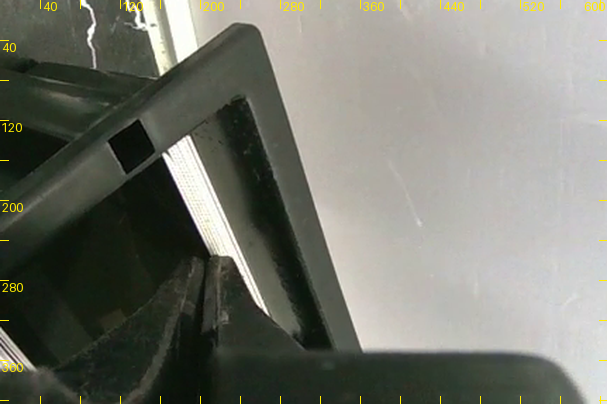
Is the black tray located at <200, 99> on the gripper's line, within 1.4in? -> no
